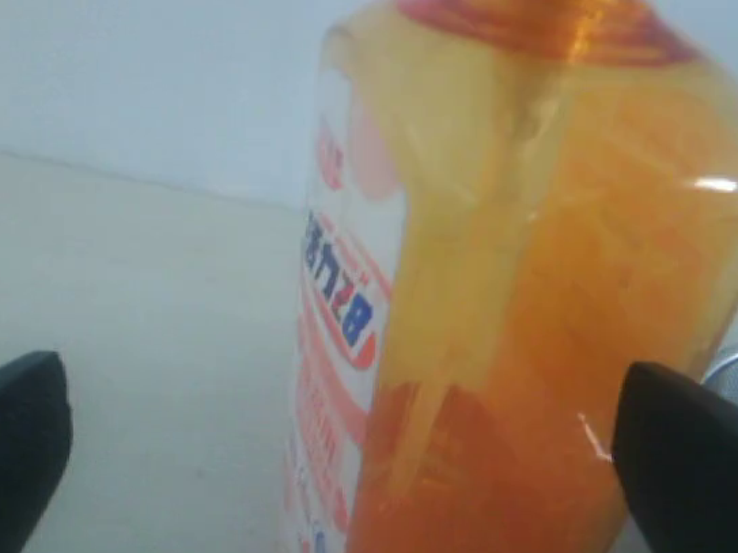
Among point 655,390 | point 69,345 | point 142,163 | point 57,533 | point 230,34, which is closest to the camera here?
point 655,390

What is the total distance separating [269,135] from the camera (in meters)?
0.45

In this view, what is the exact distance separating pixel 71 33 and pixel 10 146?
0.376 ft

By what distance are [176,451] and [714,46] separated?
346mm

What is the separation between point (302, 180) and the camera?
462 mm

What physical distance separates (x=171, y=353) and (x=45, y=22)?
9.66 inches

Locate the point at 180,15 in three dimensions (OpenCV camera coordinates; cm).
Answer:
(-11.7, -16.1, 40.7)

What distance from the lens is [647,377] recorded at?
11.4 centimetres

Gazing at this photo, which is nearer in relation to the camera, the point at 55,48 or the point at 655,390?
the point at 655,390

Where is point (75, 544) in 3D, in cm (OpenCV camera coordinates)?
(-10.8, 9.8, 24.9)

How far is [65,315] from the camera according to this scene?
355mm

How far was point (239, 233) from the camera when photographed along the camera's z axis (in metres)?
0.45

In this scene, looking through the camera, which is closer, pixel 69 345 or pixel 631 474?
pixel 631 474

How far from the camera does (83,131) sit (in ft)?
1.54

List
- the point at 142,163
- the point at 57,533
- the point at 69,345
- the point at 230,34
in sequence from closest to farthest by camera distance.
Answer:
the point at 57,533 < the point at 69,345 < the point at 230,34 < the point at 142,163

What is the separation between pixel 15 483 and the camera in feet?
0.34

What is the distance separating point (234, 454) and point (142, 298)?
0.415 feet

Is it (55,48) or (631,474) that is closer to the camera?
(631,474)

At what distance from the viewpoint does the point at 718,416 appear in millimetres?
99

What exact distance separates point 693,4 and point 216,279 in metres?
0.30

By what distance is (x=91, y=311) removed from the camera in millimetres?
360

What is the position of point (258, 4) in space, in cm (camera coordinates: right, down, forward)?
(-6.6, -16.3, 39.4)
